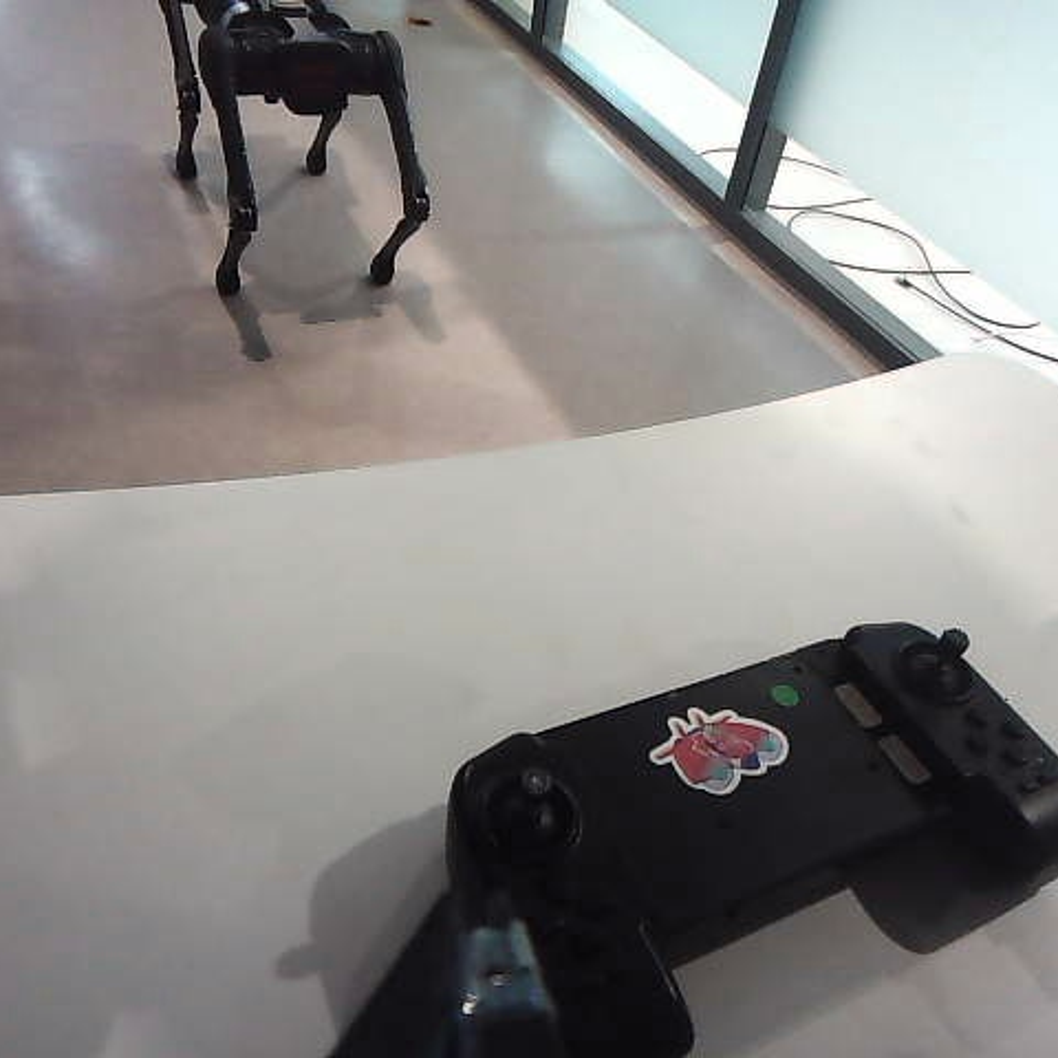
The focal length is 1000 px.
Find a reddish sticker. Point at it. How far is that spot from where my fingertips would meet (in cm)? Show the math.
Where the fingertips would meet: at (467, 932), depth: about 9.5 cm
Reddish sticker: at (719, 748), depth: about 35.1 cm
Ahead = object depth - fingertip depth = 35.1 - 9.5 = 25.6 cm
Right of the fingertips: about 6.3 cm
Down from the fingertips: about 3.8 cm
Straight-line distance = sqrt(ahead^2 + right^2 + down^2) = sqrt(25.6^2 + 6.3^2 + 3.8^2) = 26.6 cm
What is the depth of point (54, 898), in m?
0.304
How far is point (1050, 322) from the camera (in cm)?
171.0
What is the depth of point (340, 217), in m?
2.129
